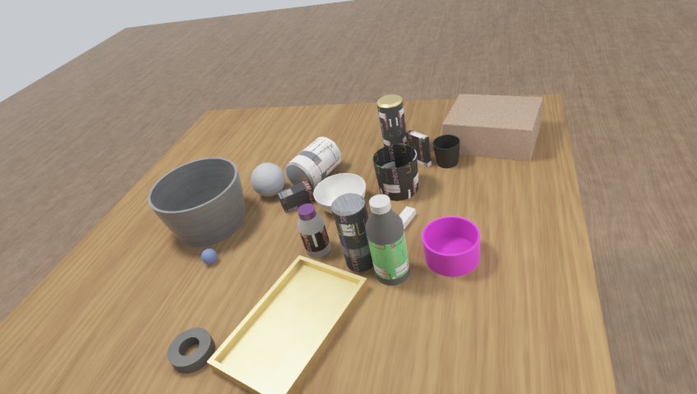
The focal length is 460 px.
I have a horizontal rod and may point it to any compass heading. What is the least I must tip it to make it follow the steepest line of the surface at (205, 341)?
1°
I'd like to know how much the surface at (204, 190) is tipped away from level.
78°
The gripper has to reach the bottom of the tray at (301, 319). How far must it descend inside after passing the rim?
13mm
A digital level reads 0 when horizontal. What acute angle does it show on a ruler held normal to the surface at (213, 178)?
9°
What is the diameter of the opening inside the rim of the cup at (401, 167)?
81mm
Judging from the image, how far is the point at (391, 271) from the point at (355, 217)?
104mm
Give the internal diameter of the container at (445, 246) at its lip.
84mm
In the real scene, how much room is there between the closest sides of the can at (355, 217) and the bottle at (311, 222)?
42mm
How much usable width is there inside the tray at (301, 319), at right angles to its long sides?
123mm
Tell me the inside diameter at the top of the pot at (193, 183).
167mm
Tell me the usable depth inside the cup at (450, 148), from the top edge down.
47mm
